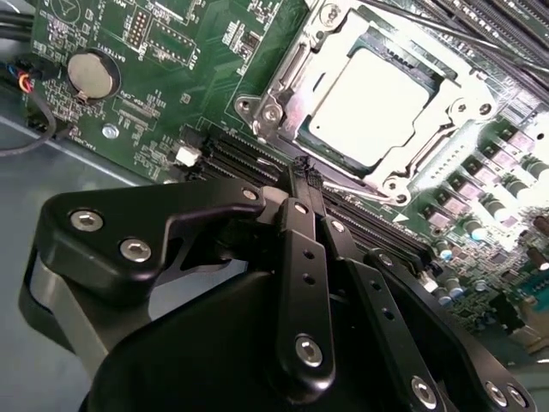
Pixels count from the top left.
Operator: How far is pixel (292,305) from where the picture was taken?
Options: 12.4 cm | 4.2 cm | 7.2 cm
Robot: 7.2 cm
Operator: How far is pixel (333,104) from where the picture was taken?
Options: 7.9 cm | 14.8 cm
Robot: 14.8 cm
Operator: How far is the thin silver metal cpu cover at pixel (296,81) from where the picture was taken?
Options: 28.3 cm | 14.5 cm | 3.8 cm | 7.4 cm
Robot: 14.5 cm
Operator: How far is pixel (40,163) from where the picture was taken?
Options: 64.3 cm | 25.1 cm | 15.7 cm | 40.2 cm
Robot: 15.7 cm
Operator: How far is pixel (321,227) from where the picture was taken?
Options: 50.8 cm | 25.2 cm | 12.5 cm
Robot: 12.5 cm
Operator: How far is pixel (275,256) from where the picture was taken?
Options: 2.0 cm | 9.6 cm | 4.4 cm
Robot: 9.6 cm
